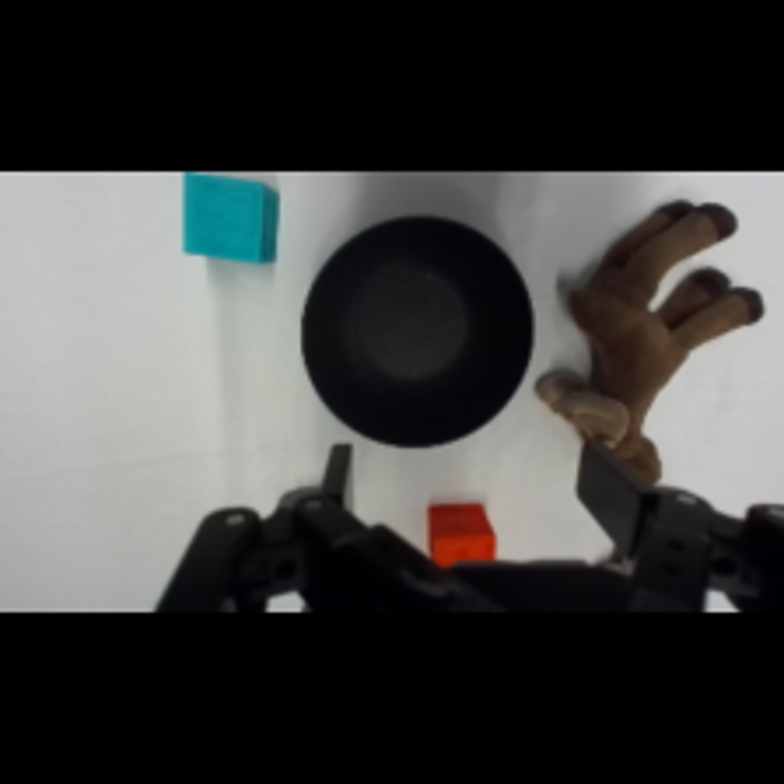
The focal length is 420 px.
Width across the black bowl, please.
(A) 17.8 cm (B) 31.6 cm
A
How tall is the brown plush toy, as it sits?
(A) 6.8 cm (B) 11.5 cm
A
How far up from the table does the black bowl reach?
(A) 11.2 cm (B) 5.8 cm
B
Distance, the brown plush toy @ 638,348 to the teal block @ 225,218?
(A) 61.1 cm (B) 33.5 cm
B
